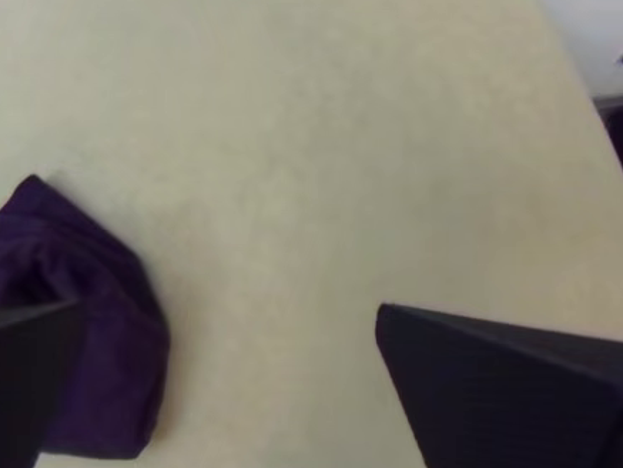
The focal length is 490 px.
Q1. How far back from the lens is the surface at column 482, row 80?
A1. 32.1 centimeters

Q2. Checking: how far is the surface at column 358, row 390 from my camera right now?
A2. 24.8 centimeters

Q3. Please give distance of the surface at column 32, row 216 from the surface at column 358, row 390.
A3. 20.3 centimeters

Q4. I want to know how far the surface at column 559, row 0 is from the camera.
A4. 79.1 centimeters

Q5. I want the one farther from the camera, the surface at column 32, row 216 or the surface at column 492, row 134.
A5. the surface at column 492, row 134

